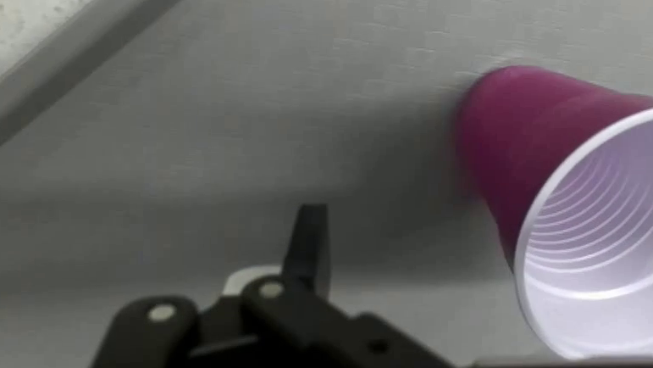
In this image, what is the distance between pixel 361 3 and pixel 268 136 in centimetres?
7.4

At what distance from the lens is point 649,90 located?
0.30 metres

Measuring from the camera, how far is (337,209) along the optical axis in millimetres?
313

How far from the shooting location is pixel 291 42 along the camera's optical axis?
0.28 metres

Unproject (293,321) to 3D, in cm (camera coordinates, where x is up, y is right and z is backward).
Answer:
(-2.3, -0.5, -10.7)

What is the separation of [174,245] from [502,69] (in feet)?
0.59

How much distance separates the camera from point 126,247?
313 millimetres

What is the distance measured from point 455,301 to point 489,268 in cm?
2.7

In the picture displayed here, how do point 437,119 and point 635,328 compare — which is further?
point 437,119

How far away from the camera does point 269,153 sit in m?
0.30

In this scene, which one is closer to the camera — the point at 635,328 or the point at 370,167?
the point at 635,328

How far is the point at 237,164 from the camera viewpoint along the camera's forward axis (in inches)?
11.77

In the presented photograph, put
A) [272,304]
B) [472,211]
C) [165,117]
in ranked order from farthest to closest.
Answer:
[472,211]
[165,117]
[272,304]

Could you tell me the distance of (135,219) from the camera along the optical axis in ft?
1.01

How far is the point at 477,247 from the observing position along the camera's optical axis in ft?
1.08

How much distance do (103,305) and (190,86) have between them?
124 millimetres

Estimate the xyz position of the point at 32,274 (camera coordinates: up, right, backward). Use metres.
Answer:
(-0.043, -0.141, -0.314)

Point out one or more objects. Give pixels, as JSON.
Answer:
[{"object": "cup", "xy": [543, 120]}]
